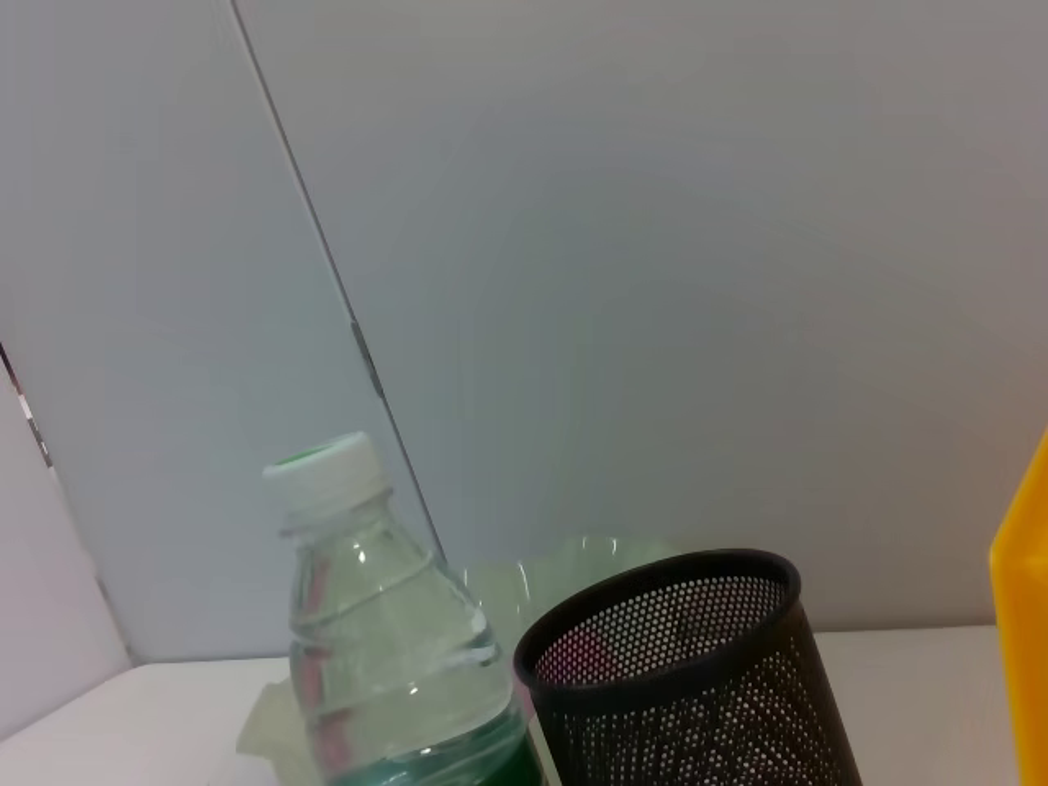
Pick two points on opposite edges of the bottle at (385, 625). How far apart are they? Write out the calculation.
True size ≈ 5.2 cm
Opposite edges: (289, 653), (474, 601)
Apparent size = √((474 − 289)² + (653 − 601)²) = 192 px
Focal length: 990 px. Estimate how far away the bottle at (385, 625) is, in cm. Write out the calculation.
Depth = focal length × true size ÷ apparent size = 990 × 5.2 ÷ 192 = 26.8 cm
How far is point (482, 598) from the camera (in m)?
0.556
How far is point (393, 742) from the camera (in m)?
0.259
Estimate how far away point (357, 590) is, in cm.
26.6
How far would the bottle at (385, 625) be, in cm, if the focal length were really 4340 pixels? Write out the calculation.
Depth = focal length × true size ÷ apparent size = 4340 × 5.2 ÷ 192 = 117.5 cm
